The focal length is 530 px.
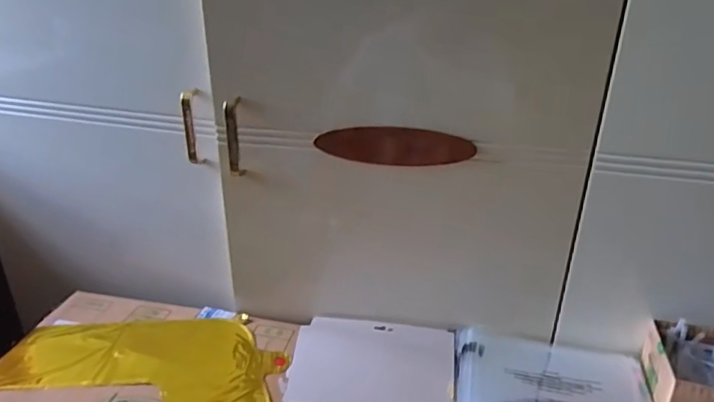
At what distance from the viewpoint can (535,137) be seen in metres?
0.749

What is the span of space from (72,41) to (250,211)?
92.2cm

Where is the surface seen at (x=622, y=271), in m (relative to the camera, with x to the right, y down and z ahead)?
(0.364, 0.096, 0.730)

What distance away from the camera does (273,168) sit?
71.5 cm

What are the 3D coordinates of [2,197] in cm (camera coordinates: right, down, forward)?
(-65.1, -0.7, 98.1)

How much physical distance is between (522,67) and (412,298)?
1.191ft

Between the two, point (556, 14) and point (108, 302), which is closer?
point (556, 14)

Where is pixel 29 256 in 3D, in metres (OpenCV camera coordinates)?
(-0.629, 0.105, 1.026)

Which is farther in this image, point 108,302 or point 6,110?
point 6,110

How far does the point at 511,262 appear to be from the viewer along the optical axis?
732mm

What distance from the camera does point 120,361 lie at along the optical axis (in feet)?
2.333

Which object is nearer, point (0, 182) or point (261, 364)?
point (261, 364)

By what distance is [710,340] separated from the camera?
0.689 m

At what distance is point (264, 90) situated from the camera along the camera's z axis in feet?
2.227

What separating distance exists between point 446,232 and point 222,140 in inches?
12.96

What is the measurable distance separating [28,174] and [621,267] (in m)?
1.044

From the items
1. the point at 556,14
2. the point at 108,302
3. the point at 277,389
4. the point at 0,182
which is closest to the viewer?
the point at 277,389

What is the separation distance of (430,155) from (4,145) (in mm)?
815

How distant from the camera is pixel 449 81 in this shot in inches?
29.40

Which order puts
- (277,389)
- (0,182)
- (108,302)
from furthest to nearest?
(0,182) > (108,302) > (277,389)

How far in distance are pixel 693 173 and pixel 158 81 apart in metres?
1.384

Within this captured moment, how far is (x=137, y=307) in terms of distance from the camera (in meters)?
0.817

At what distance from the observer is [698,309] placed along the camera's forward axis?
70.7cm
